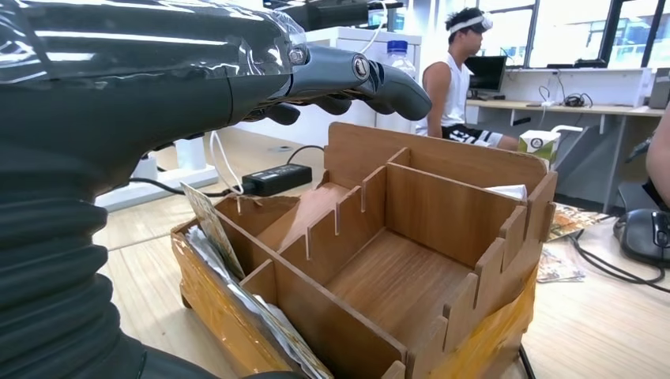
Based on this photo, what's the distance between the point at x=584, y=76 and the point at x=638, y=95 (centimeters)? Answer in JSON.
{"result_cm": 25.3}
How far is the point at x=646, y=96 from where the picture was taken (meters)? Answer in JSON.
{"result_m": 1.684}
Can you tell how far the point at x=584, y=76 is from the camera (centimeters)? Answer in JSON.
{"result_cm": 181.1}
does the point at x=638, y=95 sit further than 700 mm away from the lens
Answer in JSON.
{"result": true}
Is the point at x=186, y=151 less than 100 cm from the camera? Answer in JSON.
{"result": true}
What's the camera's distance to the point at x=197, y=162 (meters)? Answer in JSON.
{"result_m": 0.547}
